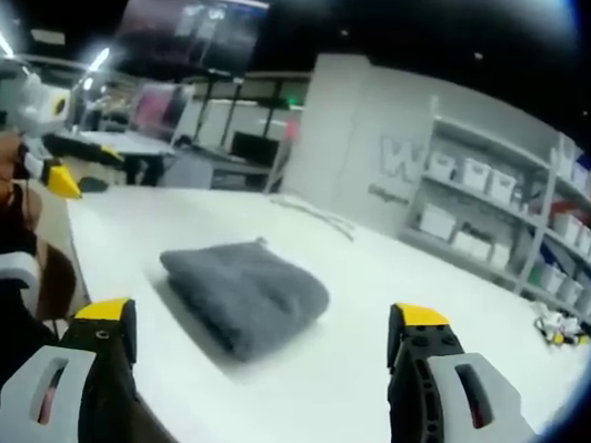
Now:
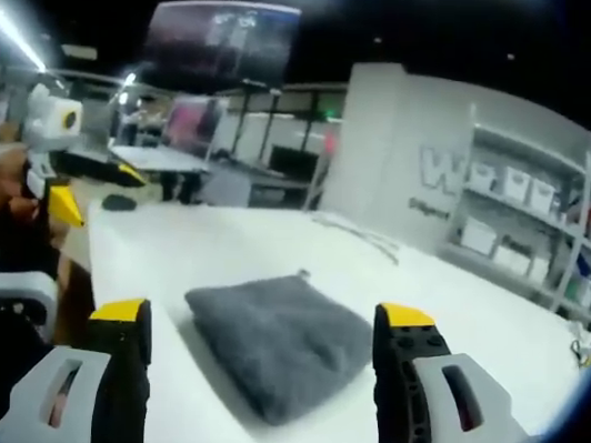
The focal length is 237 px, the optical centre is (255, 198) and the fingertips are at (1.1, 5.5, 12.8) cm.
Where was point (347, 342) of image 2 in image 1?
[300, 293]
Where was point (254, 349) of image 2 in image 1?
[222, 297]
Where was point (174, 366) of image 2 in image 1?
[153, 317]
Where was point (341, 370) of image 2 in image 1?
[295, 314]
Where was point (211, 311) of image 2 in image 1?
[183, 267]
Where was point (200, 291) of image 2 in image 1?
[173, 253]
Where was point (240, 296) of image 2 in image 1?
[209, 258]
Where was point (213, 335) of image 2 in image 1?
[187, 287]
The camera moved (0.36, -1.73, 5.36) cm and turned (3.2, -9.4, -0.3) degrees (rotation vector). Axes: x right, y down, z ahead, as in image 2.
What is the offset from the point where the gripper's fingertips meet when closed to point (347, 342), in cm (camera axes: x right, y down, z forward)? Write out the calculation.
Same point in image 1: (300, 293)
Lens distortion: too large to triangulate
Depth ≈ 20.8 cm
Right of the camera ≈ 9.9 cm
Down from the camera ≈ 15.7 cm
From the fingertips = (right, down, depth) − fingertips = (9.9, 15.7, 20.8) − (1.1, 5.5, 12.8) = (8.8, 10.2, 8.0) cm
Between the fingers? no
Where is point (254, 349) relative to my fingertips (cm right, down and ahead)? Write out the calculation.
Same point in image 1: (222, 297)
Lens distortion: too large to triangulate
Depth ≈ 18.6 cm
Right of the camera ≈ -0.1 cm
Down from the camera ≈ 13.9 cm
From the fingertips = (right, down, depth) − fingertips = (-0.1, 13.9, 18.6) − (1.1, 5.5, 12.8) = (-1.2, 8.4, 5.8) cm
Between the fingers? no
